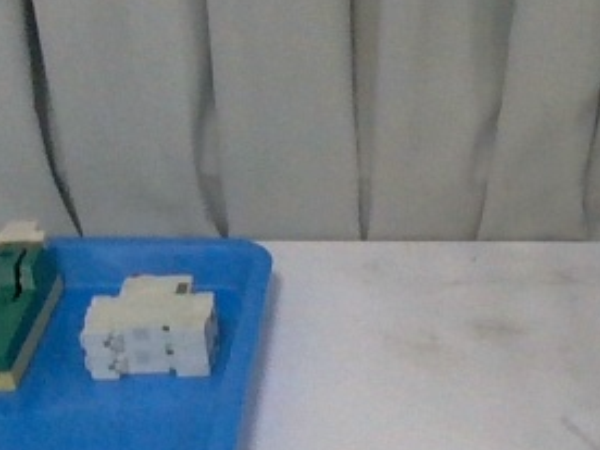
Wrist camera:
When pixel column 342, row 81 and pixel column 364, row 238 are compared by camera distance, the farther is pixel column 364, row 238.
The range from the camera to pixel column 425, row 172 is 643 mm.
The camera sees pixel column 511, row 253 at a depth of 670 mm.
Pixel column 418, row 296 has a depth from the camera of 617 mm.
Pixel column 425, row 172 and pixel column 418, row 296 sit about 93 mm from each other.
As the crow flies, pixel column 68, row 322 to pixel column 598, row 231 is 404 mm.
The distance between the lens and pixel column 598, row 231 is 671 mm.
